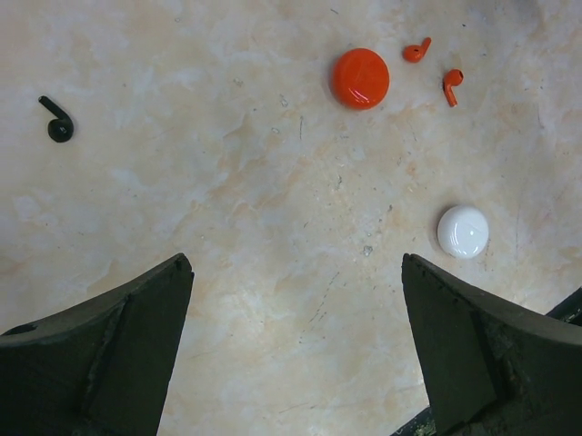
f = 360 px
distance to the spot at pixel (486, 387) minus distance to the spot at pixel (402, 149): -23.6 cm.
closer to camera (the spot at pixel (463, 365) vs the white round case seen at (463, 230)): The spot at pixel (463, 365).
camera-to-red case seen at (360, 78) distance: 28.6 cm.
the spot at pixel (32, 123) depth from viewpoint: 24.0 cm.
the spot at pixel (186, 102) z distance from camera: 26.8 cm.
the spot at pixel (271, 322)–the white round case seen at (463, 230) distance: 18.7 cm.
